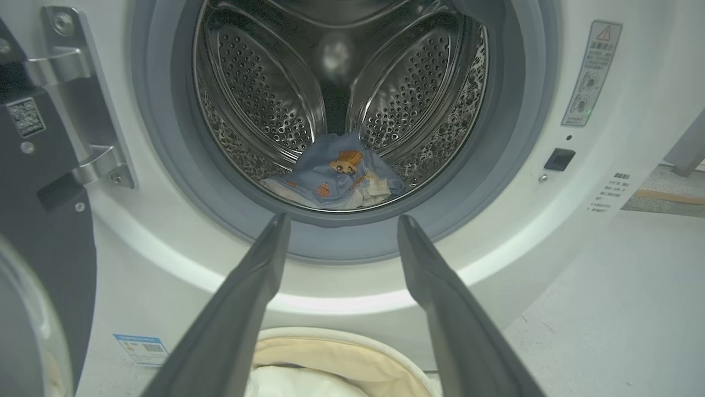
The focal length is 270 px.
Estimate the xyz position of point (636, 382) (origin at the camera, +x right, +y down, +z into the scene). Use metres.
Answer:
(0.650, 0.434, 0.566)

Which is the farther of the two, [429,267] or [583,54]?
[583,54]

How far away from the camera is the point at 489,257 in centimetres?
33.5

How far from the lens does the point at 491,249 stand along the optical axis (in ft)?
1.085

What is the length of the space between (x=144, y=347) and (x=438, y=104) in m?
0.706

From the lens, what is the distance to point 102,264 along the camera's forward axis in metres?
0.302

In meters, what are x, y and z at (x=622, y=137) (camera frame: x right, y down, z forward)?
(0.240, -0.047, 0.229)

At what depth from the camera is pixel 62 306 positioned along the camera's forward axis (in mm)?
196

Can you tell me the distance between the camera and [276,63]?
518mm

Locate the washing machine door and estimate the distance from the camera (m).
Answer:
(52,243), 0.184 m

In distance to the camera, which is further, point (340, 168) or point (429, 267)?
point (340, 168)

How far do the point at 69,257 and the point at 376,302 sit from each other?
32.4cm

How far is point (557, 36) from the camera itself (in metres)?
0.191

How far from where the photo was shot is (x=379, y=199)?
395mm

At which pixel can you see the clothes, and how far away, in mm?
(336,173), 416 mm

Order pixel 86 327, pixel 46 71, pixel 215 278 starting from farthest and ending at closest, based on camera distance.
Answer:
pixel 215 278 > pixel 86 327 > pixel 46 71

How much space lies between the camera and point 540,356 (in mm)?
599

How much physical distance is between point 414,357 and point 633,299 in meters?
0.776

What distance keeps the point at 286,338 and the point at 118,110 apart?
33.2 centimetres
